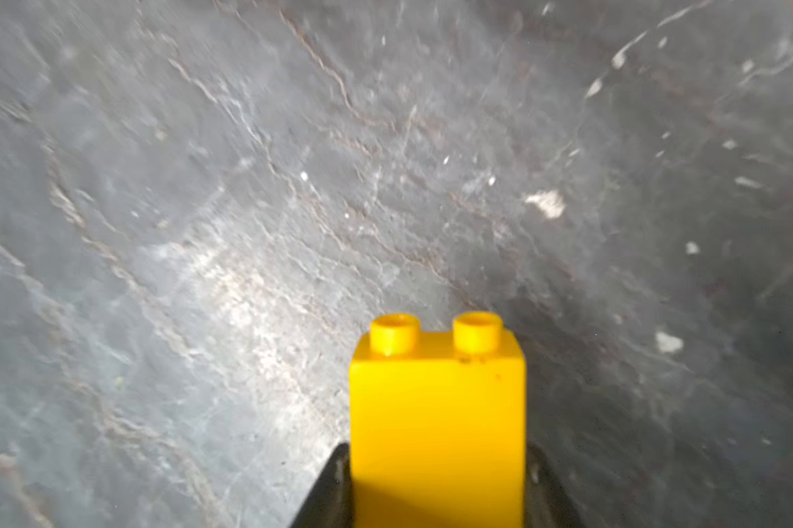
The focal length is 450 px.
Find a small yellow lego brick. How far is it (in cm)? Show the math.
Location: (435, 387)
Edge pixels: (351, 446), (525, 443)
Apparent span = sqrt((525 - 351)**2 + (446 - 443)**2) = 174 px
True span ~ 3.1 cm
Distance = focal length * true span / apparent span = 450 * 3.1 / 174 = 8.0 cm
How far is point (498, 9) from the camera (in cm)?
15.0
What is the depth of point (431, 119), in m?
0.146
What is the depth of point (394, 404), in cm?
8.1
